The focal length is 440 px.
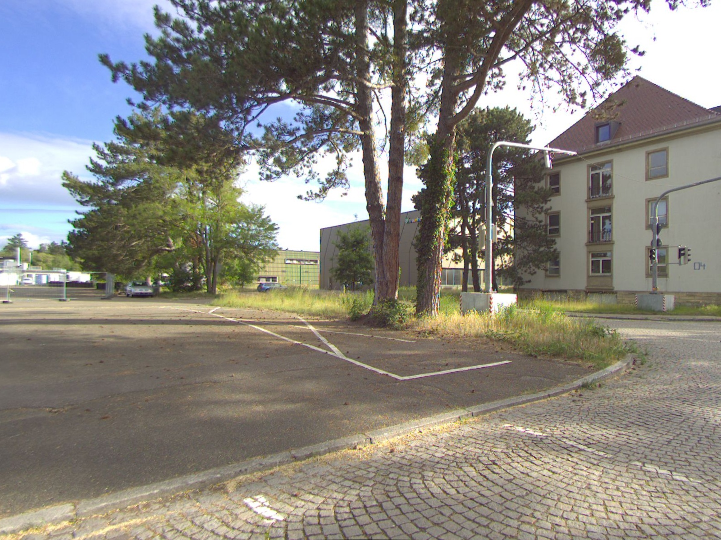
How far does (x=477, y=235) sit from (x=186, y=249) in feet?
93.1

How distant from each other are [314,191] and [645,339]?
13191 mm

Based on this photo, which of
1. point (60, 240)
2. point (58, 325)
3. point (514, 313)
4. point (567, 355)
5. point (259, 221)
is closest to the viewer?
point (567, 355)

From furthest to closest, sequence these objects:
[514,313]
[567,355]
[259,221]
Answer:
[259,221] → [514,313] → [567,355]

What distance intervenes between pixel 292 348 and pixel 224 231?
33.2 metres

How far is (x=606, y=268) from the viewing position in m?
39.1

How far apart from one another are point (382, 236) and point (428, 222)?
1466mm

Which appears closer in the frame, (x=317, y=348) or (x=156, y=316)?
(x=317, y=348)

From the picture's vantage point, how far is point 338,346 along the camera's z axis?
29.8ft

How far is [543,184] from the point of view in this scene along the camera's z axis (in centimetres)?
3996

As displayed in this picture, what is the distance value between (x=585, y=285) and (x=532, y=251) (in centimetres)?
566

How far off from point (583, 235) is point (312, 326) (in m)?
32.1

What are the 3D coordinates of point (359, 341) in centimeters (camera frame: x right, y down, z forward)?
(-2, 150, 961)

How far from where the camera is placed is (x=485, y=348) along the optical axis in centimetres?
890

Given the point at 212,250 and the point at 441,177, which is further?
the point at 212,250

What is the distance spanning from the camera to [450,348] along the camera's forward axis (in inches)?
357

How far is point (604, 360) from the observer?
778 centimetres

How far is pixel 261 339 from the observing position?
32.3 feet

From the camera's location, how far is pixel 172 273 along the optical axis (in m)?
39.5

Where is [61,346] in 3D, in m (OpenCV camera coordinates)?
(-5.58, 1.38, 8.40)

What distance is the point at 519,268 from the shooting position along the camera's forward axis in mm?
42068

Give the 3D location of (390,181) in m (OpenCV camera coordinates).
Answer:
(0.89, -2.56, 13.30)

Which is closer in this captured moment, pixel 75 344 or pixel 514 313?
pixel 75 344
